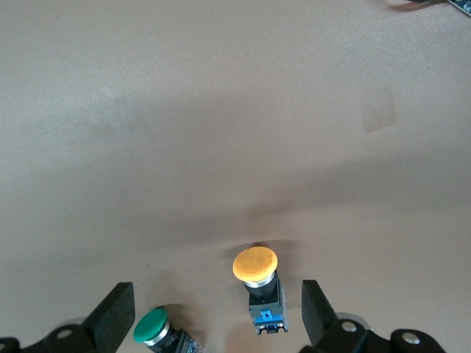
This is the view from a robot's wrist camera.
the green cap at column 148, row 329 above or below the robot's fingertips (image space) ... below
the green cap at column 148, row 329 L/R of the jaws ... left
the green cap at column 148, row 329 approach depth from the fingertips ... 11.0 centimeters
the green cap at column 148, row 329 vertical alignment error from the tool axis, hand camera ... 9.7 centimeters down
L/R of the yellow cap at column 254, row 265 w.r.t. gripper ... right
